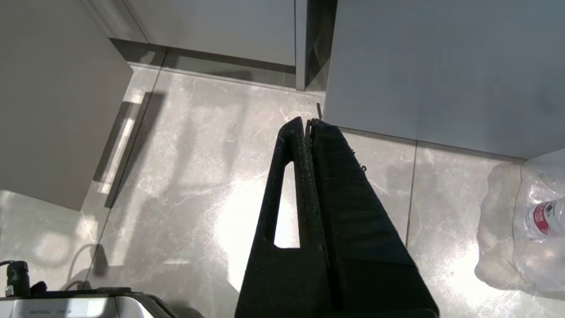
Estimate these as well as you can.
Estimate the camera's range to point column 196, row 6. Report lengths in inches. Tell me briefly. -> I'd estimate 24.6 inches.
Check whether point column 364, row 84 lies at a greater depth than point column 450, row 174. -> No
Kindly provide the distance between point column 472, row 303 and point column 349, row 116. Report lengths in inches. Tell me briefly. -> About 16.3 inches, straight-line.
